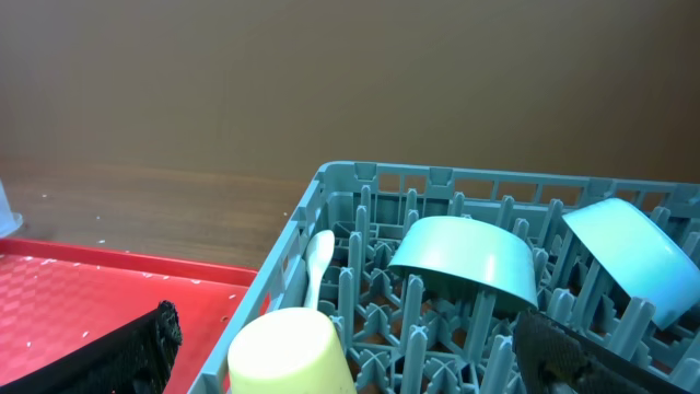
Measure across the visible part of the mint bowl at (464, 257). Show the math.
Real span ≈ 9.9 cm
Opposite edges: (402, 241), (535, 282)
Span in pixels = √((535 − 402)² + (282 − 241)²) = 139 px
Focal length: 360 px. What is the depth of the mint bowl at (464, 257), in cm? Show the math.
Distance from the camera = focal length × real span ÷ span in pixels = 360 × 9.9 ÷ 139 = 25.6 cm
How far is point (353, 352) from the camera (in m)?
0.292
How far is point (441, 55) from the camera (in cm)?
53.8
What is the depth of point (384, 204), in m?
0.458
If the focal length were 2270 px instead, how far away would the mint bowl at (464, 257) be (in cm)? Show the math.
Distance from the camera = focal length × real span ÷ span in pixels = 2270 × 9.9 ÷ 139 = 161.7 cm
